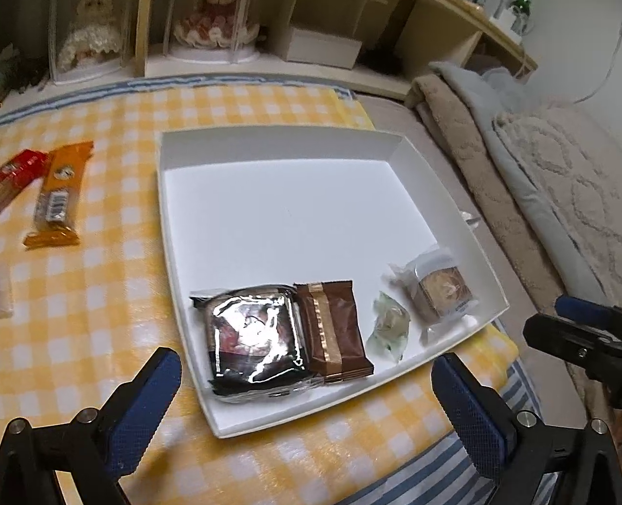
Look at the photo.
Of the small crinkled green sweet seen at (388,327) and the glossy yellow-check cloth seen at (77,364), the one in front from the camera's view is the glossy yellow-check cloth.
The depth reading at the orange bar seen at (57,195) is 199 millimeters.
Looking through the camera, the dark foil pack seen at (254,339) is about 199 millimeters away.
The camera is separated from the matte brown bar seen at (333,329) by 239 millimeters.
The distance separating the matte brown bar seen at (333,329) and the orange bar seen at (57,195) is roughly 268 millimeters.
